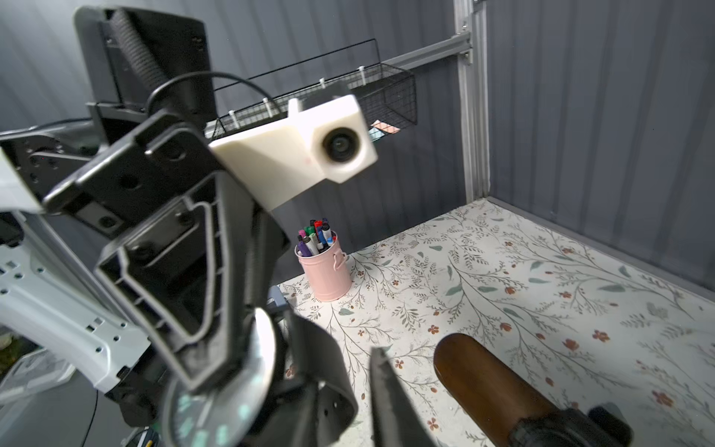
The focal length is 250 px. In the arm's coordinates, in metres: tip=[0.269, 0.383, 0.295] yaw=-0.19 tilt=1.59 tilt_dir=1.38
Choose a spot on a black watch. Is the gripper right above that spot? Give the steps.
Black watch: pixel (216, 386)
Spot straight below the gripper: (348, 362)
Error right in the image: about -0.033 m
Error up in the image: about -0.020 m
Image right, in the arm's axes = (cos(yaw), sin(yaw)) = (cos(-0.19), sin(-0.19)) = (0.982, -0.189)
Image up, in the arm's axes = (-sin(yaw), cos(yaw)) = (0.189, 0.982)
Move = error right * image right + error up * image up = -0.033 * (0.982, -0.189) + (-0.020) * (0.189, 0.982) = (-0.036, -0.013) m
New position = tip + move = (0.269, 0.383) + (-0.036, -0.013) = (0.233, 0.370) m
Distance to move = sqrt((-0.036)^2 + (-0.013)^2) = 0.038 m
Lined up (within 0.02 m)? 0.038 >= 0.02, so no
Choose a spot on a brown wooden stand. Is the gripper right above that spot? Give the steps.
Brown wooden stand: pixel (487, 383)
Spot straight below the gripper: (348, 362)
Error right in the image: about 0.080 m
Error up in the image: about 0.061 m (measured parallel to the ground, though from here the point appears below the landing spot)
Image right, in the arm's axes = (cos(yaw), sin(yaw)) = (cos(-0.19), sin(-0.19)) = (0.982, -0.189)
Image up, in the arm's axes = (-sin(yaw), cos(yaw)) = (0.189, 0.982)
Move = error right * image right + error up * image up = 0.080 * (0.982, -0.189) + 0.061 * (0.189, 0.982) = (0.090, 0.045) m
New position = tip + move = (0.269, 0.383) + (0.090, 0.045) = (0.359, 0.428) m
Distance to move = sqrt(0.090^2 + 0.045^2) = 0.101 m
Lined up (within 0.02 m)? 0.101 >= 0.02, so no
